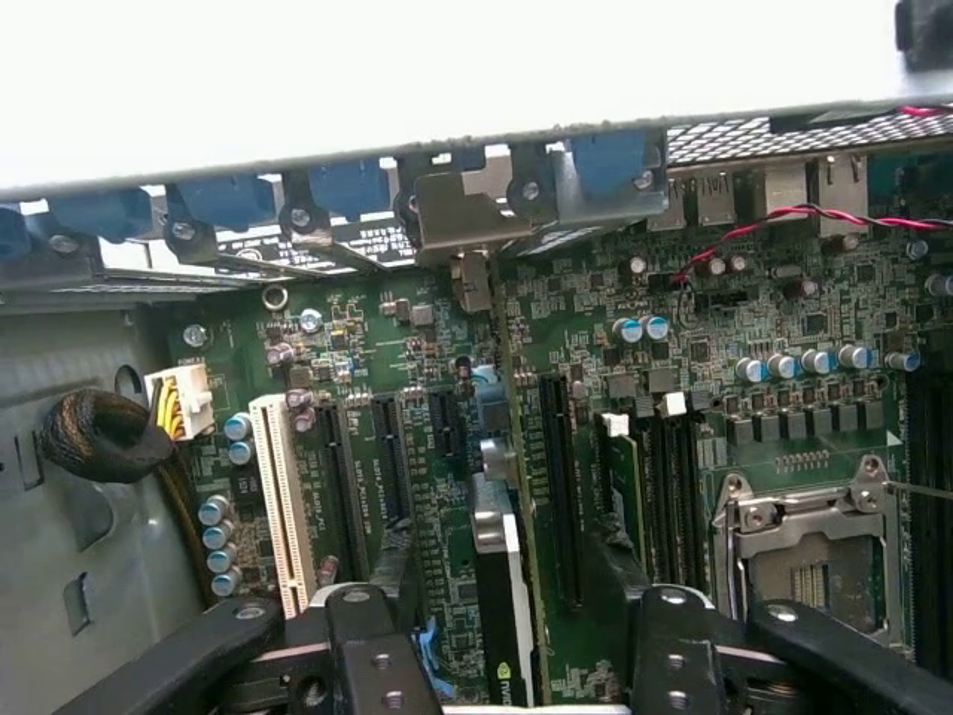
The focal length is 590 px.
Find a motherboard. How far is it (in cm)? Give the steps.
Position in the image: (652, 423)
Opposite edges: (203, 503), (907, 397)
Apparent size = sqrt((907 - 203)^2 + (503 - 397)^2) = 712 px
Actual size: about 27.1 cm
Depth = focal length * actual size / apparent size = 590 * 27.1 / 712 = 22.5 cm
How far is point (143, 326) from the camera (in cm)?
20.5
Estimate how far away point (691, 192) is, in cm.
20.1
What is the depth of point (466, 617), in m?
0.228
